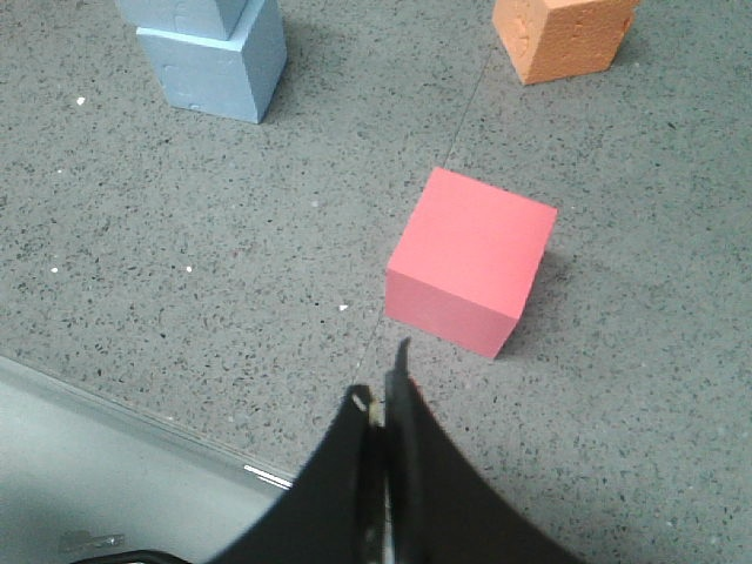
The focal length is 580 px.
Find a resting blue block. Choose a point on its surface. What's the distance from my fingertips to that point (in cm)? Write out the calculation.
Where the fingertips would meet: at (387, 427), depth: about 11.7 cm
Resting blue block: at (205, 18), depth: about 30.6 cm
Forward = object depth - fingertip depth = 30.6 - 11.7 = 18.9 cm
Right of the fingertips: about -9.1 cm
Down from the fingertips: about -16.3 cm
Straight-line distance = sqrt(forward^2 + right^2 + down^2) = sqrt(18.9^2 + (-9.1)^2 + (-16.3)^2) = 26.6 cm
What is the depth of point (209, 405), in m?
0.29
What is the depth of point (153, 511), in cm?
26.7
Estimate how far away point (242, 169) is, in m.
0.35
